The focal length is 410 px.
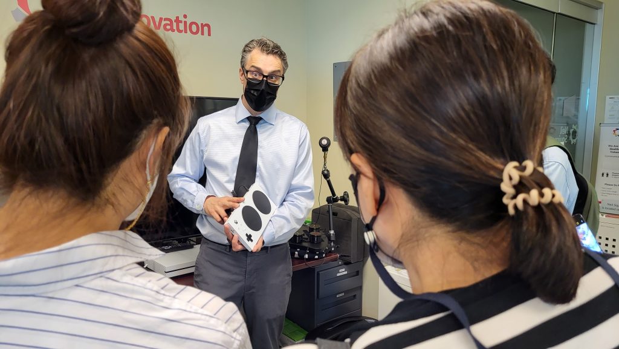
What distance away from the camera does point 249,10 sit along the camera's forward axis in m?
2.92

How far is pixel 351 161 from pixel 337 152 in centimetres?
245

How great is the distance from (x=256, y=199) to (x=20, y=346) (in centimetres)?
137

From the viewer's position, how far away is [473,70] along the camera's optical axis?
0.55 meters

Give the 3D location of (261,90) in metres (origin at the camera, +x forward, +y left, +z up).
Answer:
(2.01, 0.24, 0.41)

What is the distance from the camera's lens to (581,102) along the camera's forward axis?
11.0ft

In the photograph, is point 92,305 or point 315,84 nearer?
point 92,305

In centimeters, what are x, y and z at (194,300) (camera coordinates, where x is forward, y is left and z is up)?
(67, 19, -21)

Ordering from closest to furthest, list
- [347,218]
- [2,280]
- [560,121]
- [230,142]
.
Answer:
1. [2,280]
2. [230,142]
3. [347,218]
4. [560,121]

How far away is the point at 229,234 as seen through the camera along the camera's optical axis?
185cm

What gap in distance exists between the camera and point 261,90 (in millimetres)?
2012

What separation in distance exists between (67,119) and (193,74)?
2260 mm

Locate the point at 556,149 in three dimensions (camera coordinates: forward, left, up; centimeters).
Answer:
(172, -103, 10)

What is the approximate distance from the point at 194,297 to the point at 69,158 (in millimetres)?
289

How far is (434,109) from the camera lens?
0.55 metres

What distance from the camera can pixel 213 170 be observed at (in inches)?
81.4

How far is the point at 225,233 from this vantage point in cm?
189

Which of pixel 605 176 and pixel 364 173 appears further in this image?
pixel 605 176

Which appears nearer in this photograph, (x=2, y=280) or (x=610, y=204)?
(x=2, y=280)

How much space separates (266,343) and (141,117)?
166 cm

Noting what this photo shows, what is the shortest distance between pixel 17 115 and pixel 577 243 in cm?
80

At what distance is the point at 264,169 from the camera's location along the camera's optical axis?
2092mm

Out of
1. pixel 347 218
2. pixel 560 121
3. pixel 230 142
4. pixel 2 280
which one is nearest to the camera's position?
pixel 2 280
